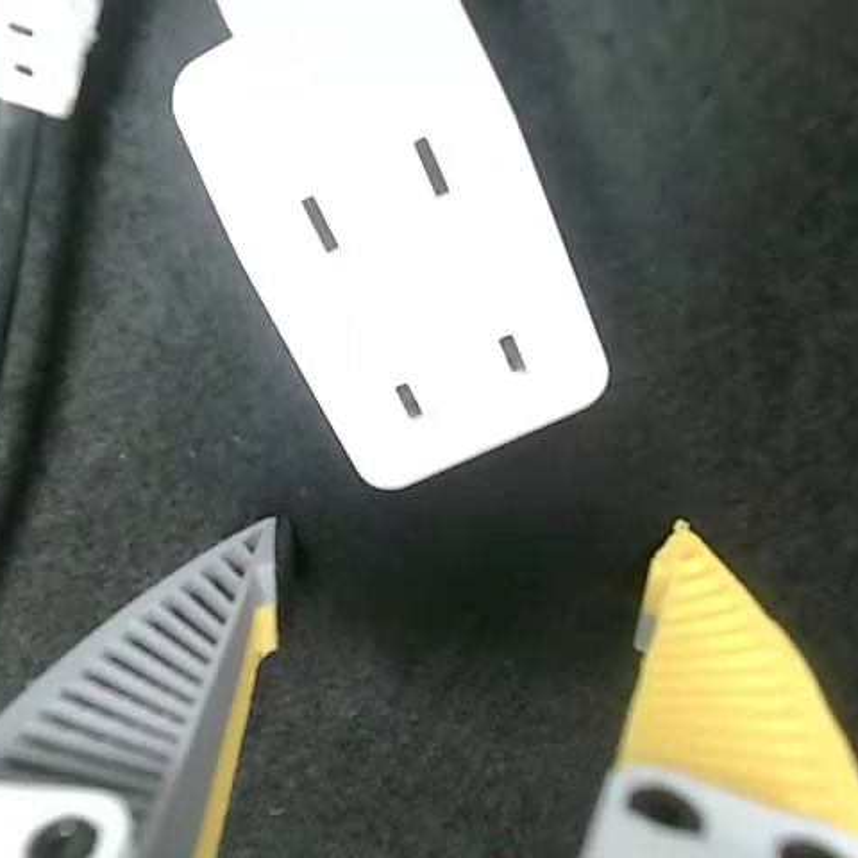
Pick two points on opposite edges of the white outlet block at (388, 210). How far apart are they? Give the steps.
Physical size ≈ 3.0 cm
Opposite edges: (247, 275), (525, 148)
Apparent size = √((525 − 247)² + (275 − 148)²) = 306 px
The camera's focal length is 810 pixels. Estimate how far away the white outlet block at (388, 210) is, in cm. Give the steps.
Depth = focal length × physical size / apparent size = 810 × 3.0 / 306 = 7.9 cm
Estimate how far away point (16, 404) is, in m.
0.108
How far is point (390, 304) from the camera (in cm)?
8.3
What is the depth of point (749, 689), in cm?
8.9
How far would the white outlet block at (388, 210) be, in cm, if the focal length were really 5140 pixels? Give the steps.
Depth = focal length × physical size / apparent size = 5140 × 3.0 / 306 = 50.4 cm
